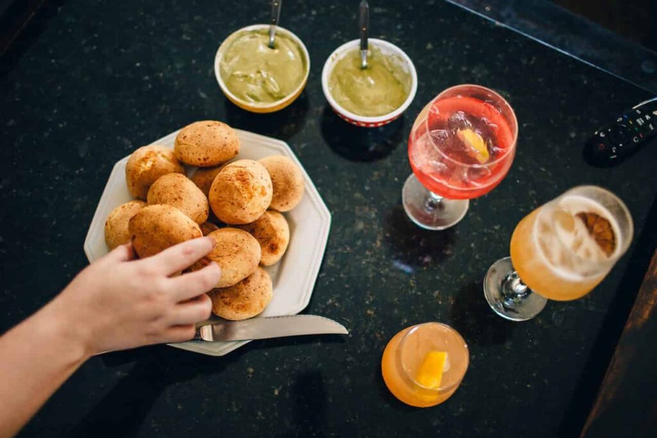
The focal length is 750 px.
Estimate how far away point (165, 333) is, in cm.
65.1
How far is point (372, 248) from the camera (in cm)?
79.1
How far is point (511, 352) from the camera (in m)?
0.76
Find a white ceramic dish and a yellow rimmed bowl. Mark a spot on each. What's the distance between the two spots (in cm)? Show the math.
White ceramic dish: at (281, 273), depth ≈ 74.4 cm
Yellow rimmed bowl: at (266, 104), depth ≈ 77.3 cm
Offset across the image ≈ 17.2 cm
Depth offset = 77.3 - 74.4 = 2.9 cm
Distance = √(offset across the image² + depth offset²) = √(17.2² + 2.9²) = 17.4 cm
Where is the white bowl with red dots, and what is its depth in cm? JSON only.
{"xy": [384, 51], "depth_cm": 79.0}
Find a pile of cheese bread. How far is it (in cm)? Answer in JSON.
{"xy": [212, 211], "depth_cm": 73.7}
